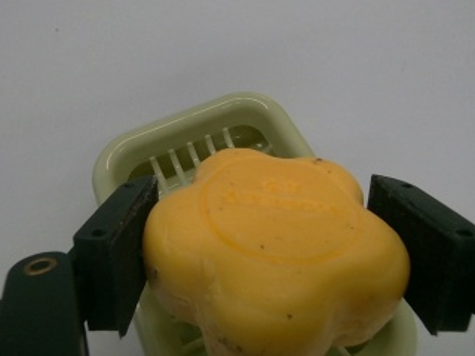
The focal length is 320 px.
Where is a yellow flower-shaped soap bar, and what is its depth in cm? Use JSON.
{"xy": [278, 263], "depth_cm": 6.3}
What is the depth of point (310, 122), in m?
0.17
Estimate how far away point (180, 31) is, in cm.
19.9
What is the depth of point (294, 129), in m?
0.13
